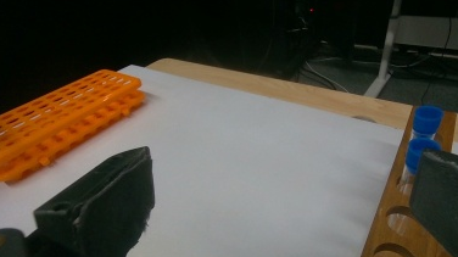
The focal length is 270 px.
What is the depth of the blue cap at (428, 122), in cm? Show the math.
Actual size ≈ 1.8 cm
Edge pixels: (428, 106), (428, 133)
Apparent size = 133 - 106 = 27 px
Distance = focal length × actual size / apparent size = 270 × 1.8 / 27 = 18.0 cm
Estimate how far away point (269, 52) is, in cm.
159.4
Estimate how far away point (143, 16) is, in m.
1.28
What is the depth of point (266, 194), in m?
0.29
